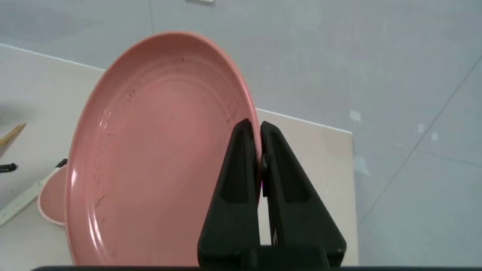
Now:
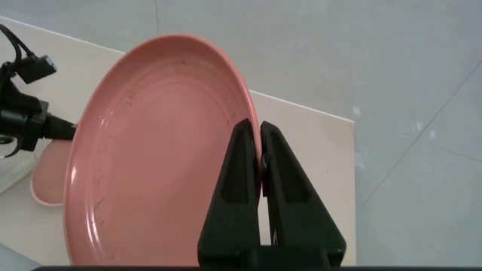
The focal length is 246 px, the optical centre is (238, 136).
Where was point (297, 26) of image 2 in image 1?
[291, 42]
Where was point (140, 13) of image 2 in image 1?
[137, 36]
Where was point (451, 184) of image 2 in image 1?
[454, 189]
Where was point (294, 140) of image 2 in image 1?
hidden
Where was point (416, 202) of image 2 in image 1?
[420, 209]
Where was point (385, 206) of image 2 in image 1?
[389, 214]
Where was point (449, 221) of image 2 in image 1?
[456, 227]
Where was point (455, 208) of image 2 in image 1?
[460, 214]
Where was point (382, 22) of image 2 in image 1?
[372, 35]
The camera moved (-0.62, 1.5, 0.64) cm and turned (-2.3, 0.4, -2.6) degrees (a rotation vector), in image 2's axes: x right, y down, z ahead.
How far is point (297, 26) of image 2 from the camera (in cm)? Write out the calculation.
Match in image 1: (291, 42)
Lens distortion: small
With the camera's turn undone = (291, 42) rotated by (2.3, -0.4, 2.6) degrees = (295, 33)
Parallax in y = 33 - 26 = 7 px, too small to triangulate
Depth ~ 55.8 cm
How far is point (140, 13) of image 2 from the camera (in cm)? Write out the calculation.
Match in image 1: (137, 36)
Lens distortion: small
With the camera's turn undone = (137, 36) rotated by (2.3, -0.4, 2.6) degrees = (138, 19)
Parallax in y = 19 - 13 = 6 px, too small to triangulate
Depth ~ 70.2 cm
